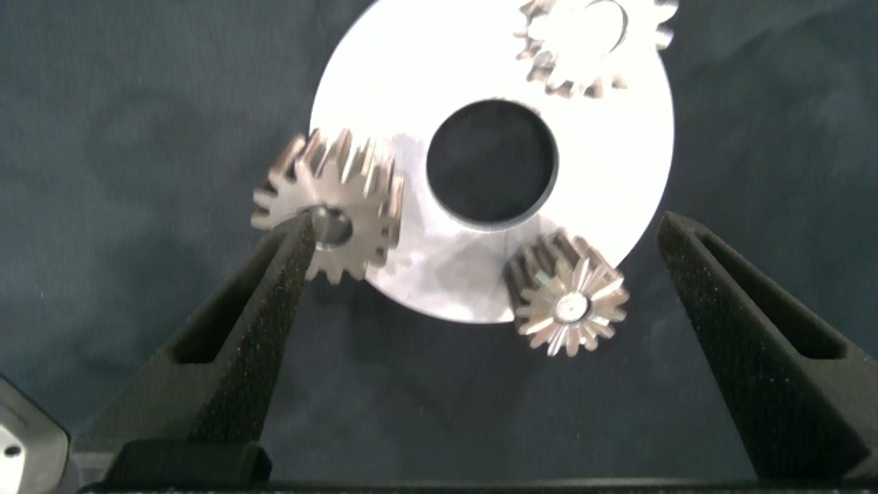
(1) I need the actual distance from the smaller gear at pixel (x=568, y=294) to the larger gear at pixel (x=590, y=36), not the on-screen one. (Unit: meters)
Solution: roughly 0.086 m
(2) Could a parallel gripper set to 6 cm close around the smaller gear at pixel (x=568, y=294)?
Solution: yes
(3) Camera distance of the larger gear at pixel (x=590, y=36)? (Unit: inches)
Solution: Depth: 5.0 in.
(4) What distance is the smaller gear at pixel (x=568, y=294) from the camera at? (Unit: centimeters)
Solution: About 16.4 cm.
